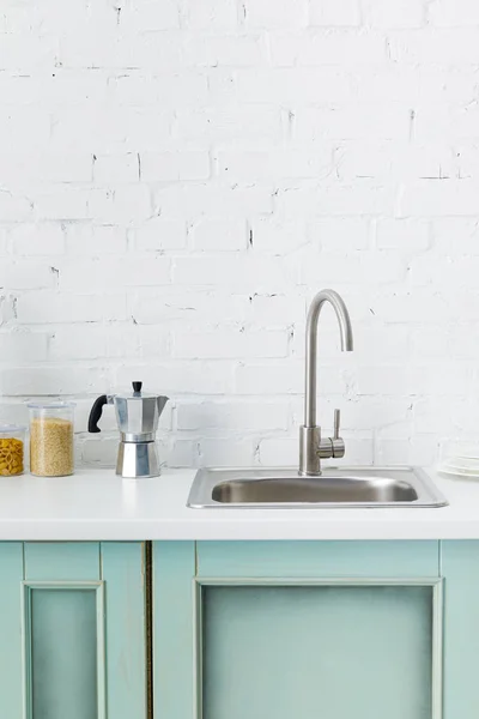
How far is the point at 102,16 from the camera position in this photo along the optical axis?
6.97ft

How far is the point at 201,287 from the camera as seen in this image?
215cm

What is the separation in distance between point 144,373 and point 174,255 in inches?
11.7

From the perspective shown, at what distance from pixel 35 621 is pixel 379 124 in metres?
1.36

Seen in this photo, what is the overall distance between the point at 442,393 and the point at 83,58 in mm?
1194

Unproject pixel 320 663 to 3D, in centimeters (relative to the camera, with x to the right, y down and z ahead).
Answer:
(15, 56, 163)

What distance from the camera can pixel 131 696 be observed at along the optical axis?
5.30 ft

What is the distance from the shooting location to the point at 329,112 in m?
2.12

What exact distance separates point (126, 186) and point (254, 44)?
46cm

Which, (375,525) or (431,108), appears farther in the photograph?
(431,108)

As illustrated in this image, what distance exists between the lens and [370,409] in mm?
2156

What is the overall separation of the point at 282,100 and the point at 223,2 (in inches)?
10.7

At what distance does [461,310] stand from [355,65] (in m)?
0.64

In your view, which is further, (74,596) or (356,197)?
(356,197)

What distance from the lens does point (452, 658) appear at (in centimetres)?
161

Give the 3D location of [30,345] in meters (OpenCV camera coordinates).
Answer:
(-0.51, -0.03, 2.17)

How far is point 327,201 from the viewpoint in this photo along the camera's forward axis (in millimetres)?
2131

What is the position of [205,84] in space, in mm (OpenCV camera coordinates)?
(-82, -664, 2125)

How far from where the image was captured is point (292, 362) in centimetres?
216

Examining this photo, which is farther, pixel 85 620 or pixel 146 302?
pixel 146 302

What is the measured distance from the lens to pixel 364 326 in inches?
84.5
